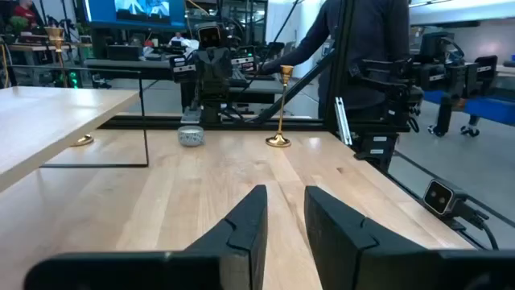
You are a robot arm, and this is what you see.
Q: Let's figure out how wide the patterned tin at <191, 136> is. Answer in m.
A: 0.060 meters.
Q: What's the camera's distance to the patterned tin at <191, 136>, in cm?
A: 61.4 centimeters.
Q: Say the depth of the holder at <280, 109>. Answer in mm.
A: 723 millimeters.
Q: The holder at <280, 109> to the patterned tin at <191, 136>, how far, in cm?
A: 25.7 centimeters.
